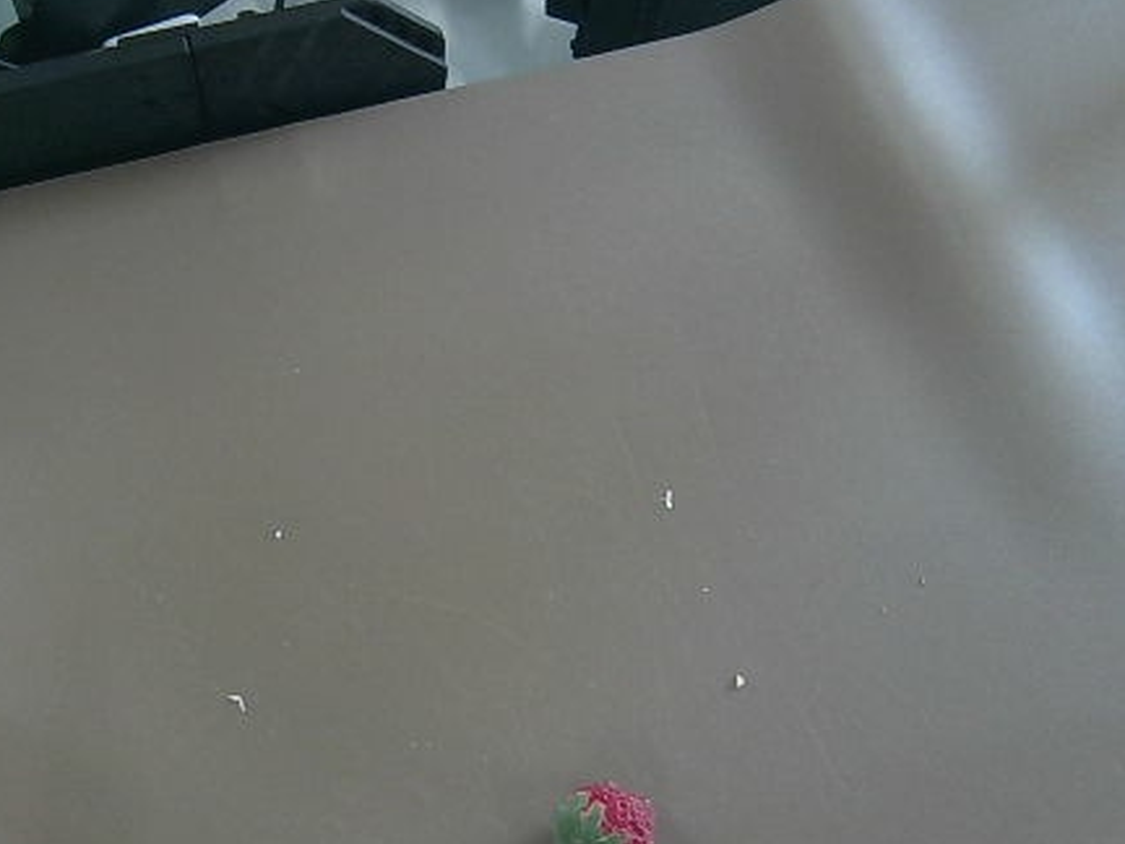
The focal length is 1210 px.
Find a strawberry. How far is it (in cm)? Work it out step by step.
Position in the image: (605, 824)
Edge pixels: (555, 833), (652, 833)
Apparent size = 652 - 555 = 97 px
Real size ≈ 3.0 cm
Depth = focal length × real size / apparent size = 1210 × 3.0 / 97 = 37.4 cm
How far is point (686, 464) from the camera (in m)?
0.461
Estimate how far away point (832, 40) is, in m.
0.530
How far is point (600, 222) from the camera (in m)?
0.499
